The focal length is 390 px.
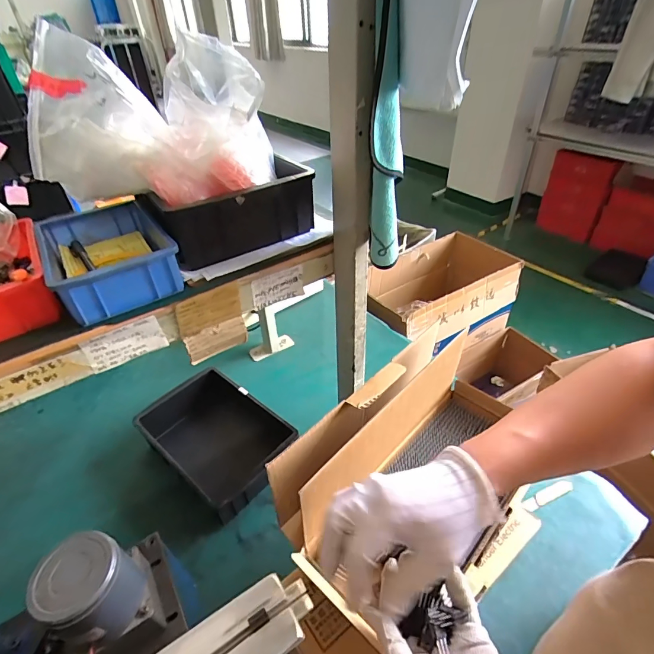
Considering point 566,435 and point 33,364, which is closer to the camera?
point 566,435

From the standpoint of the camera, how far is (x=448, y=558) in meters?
0.298

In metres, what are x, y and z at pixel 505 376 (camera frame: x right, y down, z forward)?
(0.862, 0.239, 1.876)

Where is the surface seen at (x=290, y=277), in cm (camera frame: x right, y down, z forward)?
(-5.2, -7.0, 55.0)

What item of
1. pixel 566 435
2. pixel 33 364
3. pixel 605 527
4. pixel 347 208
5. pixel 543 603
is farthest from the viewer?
pixel 605 527

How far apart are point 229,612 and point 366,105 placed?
504mm

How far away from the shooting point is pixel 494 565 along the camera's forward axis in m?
0.484

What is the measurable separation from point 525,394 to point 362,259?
1.271 m

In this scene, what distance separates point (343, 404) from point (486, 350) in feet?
4.933

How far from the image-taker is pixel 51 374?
0.424 m

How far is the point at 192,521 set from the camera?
0.703 meters

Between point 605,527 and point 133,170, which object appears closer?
point 133,170

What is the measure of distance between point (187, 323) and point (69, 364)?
0.132 metres

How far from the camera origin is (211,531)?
701 millimetres

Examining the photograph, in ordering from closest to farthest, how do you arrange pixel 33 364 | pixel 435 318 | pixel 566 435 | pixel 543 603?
pixel 566 435 < pixel 33 364 < pixel 543 603 < pixel 435 318

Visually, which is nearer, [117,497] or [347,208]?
[347,208]

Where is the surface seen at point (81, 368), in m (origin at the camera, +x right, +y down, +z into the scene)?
(-0.278, 0.047, 0.440)

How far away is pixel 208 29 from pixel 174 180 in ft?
1.287

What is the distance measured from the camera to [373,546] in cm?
30.0

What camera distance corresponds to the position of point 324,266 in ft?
1.893

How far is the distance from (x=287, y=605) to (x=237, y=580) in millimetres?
365

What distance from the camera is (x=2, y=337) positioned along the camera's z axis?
1.363ft

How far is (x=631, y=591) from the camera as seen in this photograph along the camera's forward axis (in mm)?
306
